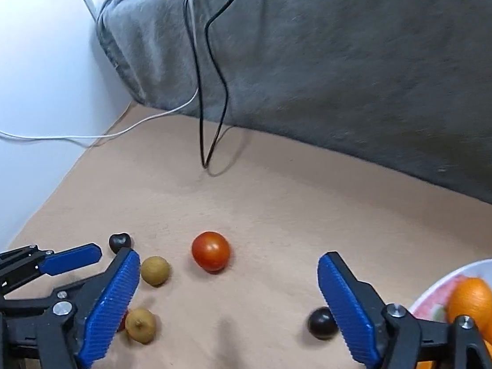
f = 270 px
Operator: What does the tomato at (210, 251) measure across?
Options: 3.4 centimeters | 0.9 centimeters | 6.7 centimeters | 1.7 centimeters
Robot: 3.4 centimeters
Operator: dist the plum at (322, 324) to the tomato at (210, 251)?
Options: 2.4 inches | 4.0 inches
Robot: 4.0 inches
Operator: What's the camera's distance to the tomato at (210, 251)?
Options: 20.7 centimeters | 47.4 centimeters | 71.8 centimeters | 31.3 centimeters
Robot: 20.7 centimeters
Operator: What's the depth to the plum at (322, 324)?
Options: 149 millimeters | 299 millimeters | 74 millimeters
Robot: 149 millimeters
